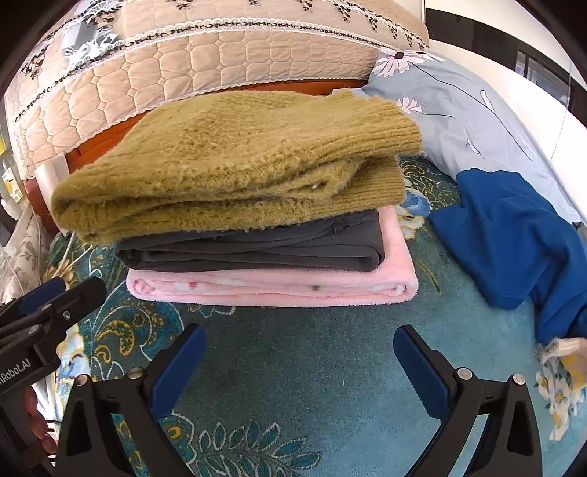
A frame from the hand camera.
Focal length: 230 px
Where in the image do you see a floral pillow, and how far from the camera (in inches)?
458,106, 15.7 inches

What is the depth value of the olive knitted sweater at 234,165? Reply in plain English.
The camera is 4.1 inches from the olive knitted sweater at 234,165.

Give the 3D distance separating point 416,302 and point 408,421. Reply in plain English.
Close to 5.1 inches.

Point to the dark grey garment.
256,246

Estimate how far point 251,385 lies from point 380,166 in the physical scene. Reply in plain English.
That's roughly 7.8 inches.

